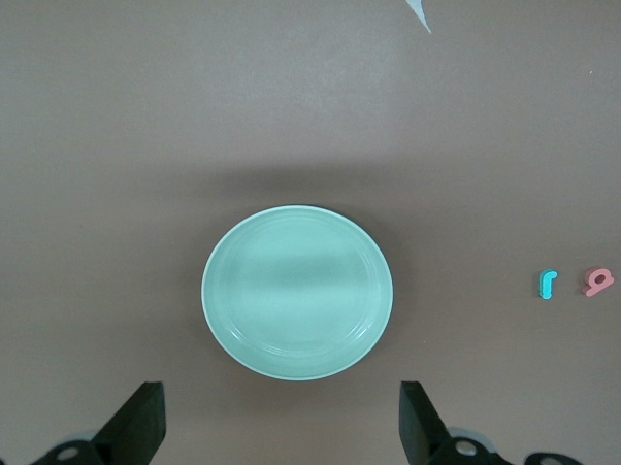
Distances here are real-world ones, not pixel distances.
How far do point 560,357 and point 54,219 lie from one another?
588mm

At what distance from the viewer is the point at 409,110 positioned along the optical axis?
0.39m

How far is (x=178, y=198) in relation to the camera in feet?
1.35

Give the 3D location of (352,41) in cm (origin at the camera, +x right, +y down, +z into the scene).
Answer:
(3.9, -17.8, 37.4)

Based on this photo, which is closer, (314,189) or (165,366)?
(314,189)

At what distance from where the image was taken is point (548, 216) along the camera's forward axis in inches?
16.52

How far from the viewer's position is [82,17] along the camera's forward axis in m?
0.36

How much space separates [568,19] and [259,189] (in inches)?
13.01

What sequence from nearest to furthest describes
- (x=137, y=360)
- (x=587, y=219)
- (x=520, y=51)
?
(x=520, y=51)
(x=587, y=219)
(x=137, y=360)

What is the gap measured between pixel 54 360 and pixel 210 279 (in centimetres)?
22.5

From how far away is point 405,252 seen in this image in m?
0.43

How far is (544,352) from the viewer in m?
0.46

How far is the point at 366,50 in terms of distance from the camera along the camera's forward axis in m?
0.38

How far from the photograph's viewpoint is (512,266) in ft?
1.42

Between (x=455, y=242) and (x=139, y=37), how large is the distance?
371 mm

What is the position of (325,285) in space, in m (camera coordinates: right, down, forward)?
(0.016, 0.057, 0.432)

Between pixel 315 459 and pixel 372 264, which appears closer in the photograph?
pixel 372 264

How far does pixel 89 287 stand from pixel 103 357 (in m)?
0.09

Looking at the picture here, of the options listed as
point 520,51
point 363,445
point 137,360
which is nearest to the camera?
point 520,51

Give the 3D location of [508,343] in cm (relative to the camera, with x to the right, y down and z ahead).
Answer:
(22.9, 12.9, 45.9)

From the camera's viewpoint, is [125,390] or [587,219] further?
[125,390]

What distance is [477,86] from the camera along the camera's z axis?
0.39 metres

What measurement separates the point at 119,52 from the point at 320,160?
21.4 centimetres
